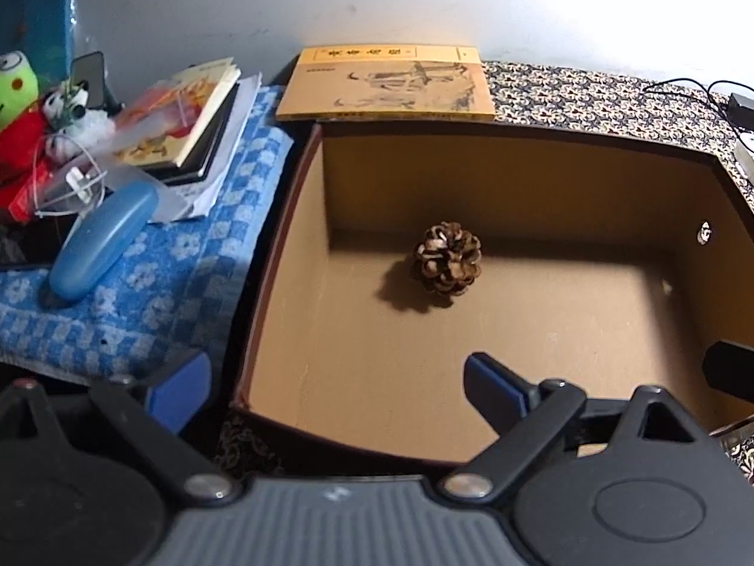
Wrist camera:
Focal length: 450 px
Q1. From where the camera stands, is the yellow book or the brown pine cone closer?
A1. brown pine cone

Q2. Can you tell me which is farther away, the frog plush or the open cardboard box?
A2. frog plush

Q3. teleop here, will the brown pine cone fit between the pads at 0.07 m open? Answer yes or no.
A3. Yes.

Q4. How far is it from the open cardboard box near column 506, row 162 over to the brown pine cone near column 448, row 257? (in m) A rough figure will do. Number only.
A4. 0.08

